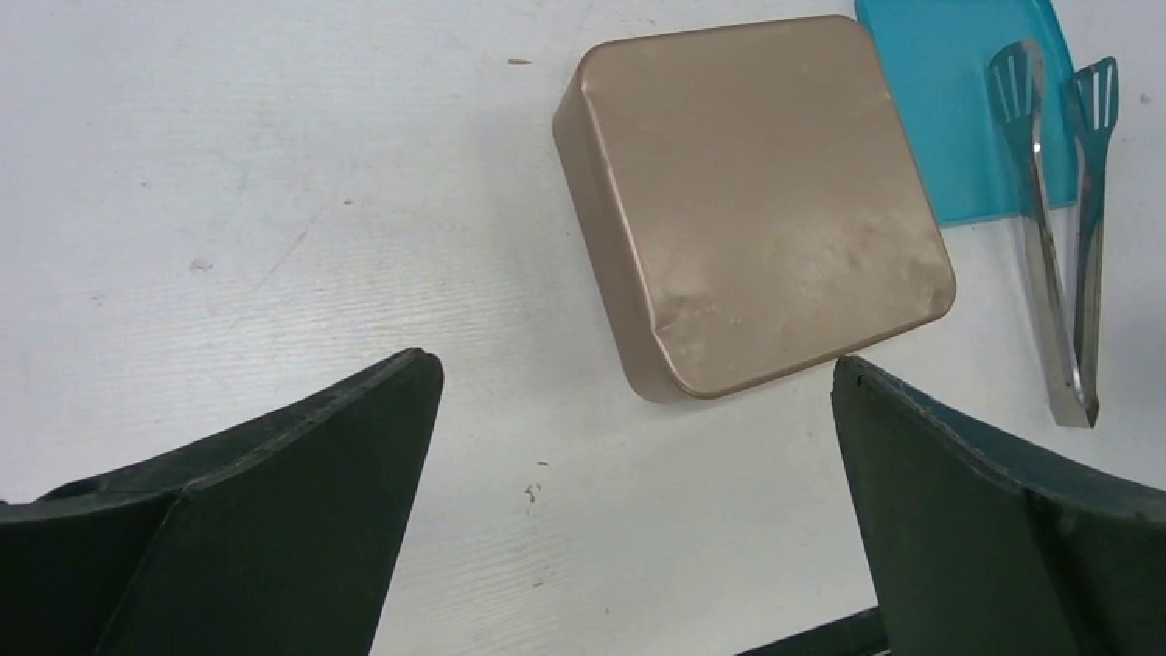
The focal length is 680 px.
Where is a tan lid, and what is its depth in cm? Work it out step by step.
Location: (771, 263)
Endpoints: (698, 31), (803, 368)
Size in the image = √((803 - 698)² + (368 - 31)²) = 353 px
Real size ≈ 18.1 cm
Depth = focal length × real size / size in the image = 680 × 18.1 / 353 = 34.9 cm
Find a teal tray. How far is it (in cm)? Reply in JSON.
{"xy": [941, 22], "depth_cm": 49.9}
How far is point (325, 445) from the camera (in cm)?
9.9
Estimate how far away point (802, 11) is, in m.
0.458
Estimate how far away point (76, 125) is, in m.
0.306
